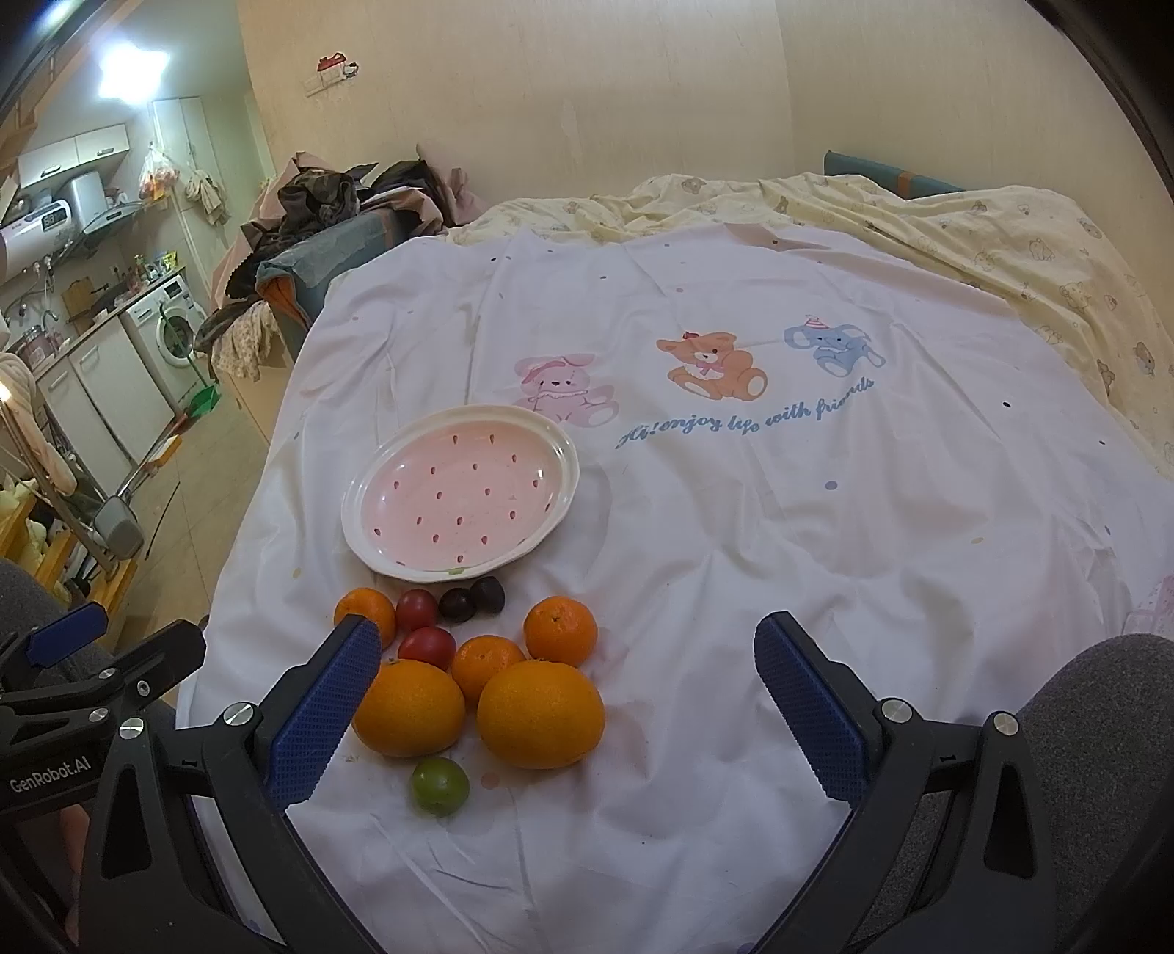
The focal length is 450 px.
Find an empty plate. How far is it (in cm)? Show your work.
Location: (353, 507)
Edges: (344, 532), (577, 455)
Span in pixels = √((577 - 344)² + (532 - 455)²) = 245 px
True span ≈ 19.8 cm
Distance = focal length × true span / span in pixels = 450 × 19.8 / 245 = 36.4 cm
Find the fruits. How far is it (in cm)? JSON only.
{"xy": [470, 676], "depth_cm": 23.1}
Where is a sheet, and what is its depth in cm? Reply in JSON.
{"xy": [734, 551], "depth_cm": 28.8}
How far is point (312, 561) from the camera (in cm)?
31.3
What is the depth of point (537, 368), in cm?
49.7
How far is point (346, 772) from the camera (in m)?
0.20
